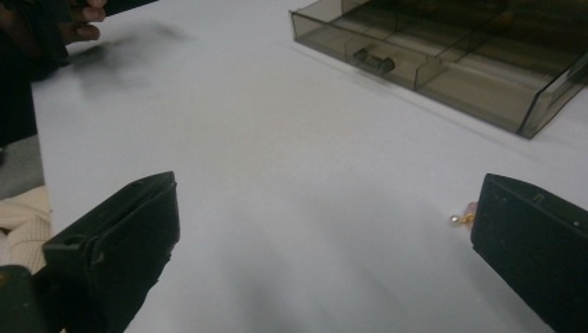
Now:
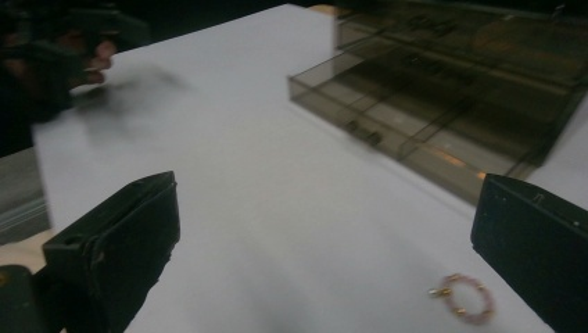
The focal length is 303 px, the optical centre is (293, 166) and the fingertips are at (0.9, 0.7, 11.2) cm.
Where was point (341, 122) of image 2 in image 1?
[349, 55]
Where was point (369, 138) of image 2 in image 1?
[381, 65]
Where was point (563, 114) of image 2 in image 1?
out of view
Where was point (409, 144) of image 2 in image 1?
[432, 66]
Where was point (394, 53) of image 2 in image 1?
out of view
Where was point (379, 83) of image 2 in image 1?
[400, 10]
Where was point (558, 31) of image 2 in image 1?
out of view
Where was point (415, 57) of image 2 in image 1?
out of view
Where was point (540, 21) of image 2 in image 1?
out of view
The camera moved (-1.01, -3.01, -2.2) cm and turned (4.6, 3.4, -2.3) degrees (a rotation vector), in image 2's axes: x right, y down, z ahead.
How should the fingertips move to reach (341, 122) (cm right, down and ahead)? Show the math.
Same point in image 1: (349, 55)
Lens distortion: small
Corrected for the turn = (349, 55) rotated by (-4.6, -3.4, 2.3) degrees = (333, 85)
Parallax in y = 85 - 122 = -37 px
Pixels from centre = 85 - 166 = -81 px
Depth = (focal length · move down - pixels from centre · move ahead) / parallax = (303 · (-3.01) - (-81) · (-2.2)) / (-37) = (-912.03 - 178.2) / (-37) = -1090.23 / (-37) = 29.5 cm
Right of the camera = (x - centre x) · depth / focal length = (341 - 293) · 29.5 / 303 = 4.7 cm
Down from the camera = (y - centre y) · depth / focal length = (122 - 166) · 29.5 / 303 = -4.3 cm
Offset = (right, down, depth) - fingertips = (4.7, -4.3, 29.5) - (0.9, 0.7, 11.2) = (3.8, -5.0, 18.3) cm
Between the fingers? no
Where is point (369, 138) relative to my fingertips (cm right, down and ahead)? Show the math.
Same point in image 1: (381, 65)
Lens distortion: small
Corrected for the turn = (381, 65) rotated by (-4.6, -3.4, 2.3) degrees = (363, 96)
Parallax in y = 96 - 138 = -42 px
Pixels from centre = 96 - 166 = -70 px
Depth = (focal length · move down - pixels from centre · move ahead) / parallax = (303 · (-3.01) - (-70) · (-2.2)) / (-42) = (-912.03 - 154) / (-42) = -1066.03 / (-42) = 25.4 cm
Right of the camera = (x - centre x) · depth / focal length = (369 - 293) · 25.4 / 303 = 6.4 cm
Down from the camera = (y - centre y) · depth / focal length = (138 - 166) · 25.4 / 303 = -2.3 cm
Offset = (right, down, depth) - fingertips = (6.4, -2.3, 25.4) - (0.9, 0.7, 11.2) = (5.5, -3.0, 14.2) cm
Between the fingers? no
